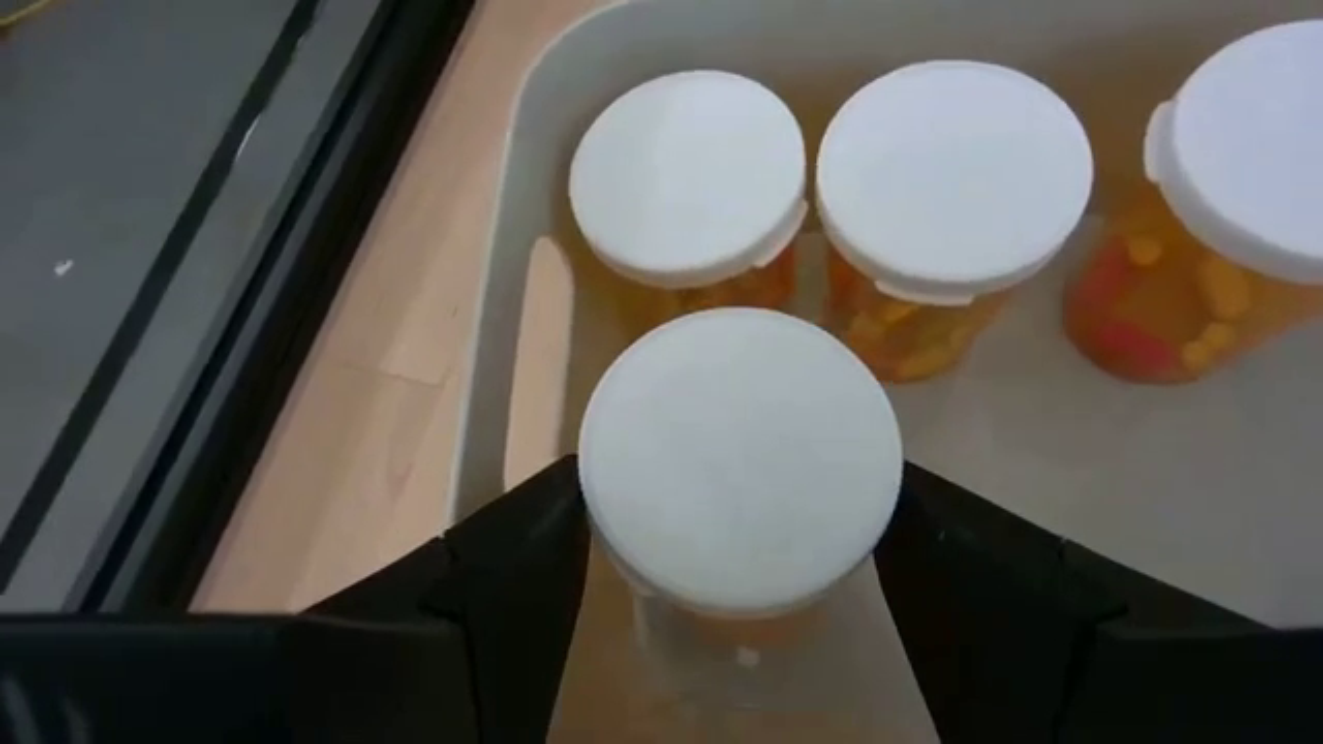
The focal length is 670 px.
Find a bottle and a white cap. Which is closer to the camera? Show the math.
Bottle: pixel (954, 158), depth ≈ 11.8 cm
White cap: pixel (741, 461), depth ≈ 9.0 cm
Comparison: 9.0 < 11.8
Closer: white cap
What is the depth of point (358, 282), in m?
0.218
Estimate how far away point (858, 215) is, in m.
0.120
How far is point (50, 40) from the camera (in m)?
1.658
